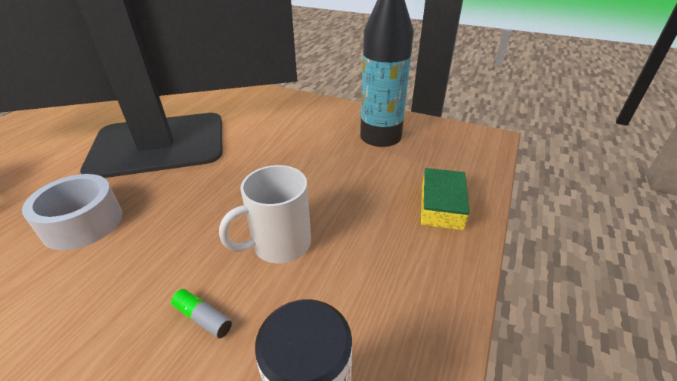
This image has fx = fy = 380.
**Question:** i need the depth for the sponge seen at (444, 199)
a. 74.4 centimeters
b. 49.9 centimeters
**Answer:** b

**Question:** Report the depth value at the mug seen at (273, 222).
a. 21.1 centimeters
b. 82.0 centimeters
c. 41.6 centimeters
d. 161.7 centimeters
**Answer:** c

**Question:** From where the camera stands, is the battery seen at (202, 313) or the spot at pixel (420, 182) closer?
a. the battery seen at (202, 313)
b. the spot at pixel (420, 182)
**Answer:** a

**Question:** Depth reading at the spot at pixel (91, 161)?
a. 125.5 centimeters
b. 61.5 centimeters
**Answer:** b

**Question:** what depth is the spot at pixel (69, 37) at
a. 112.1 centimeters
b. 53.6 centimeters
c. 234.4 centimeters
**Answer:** b

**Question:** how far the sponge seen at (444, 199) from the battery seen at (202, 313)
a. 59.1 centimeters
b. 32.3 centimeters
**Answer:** b

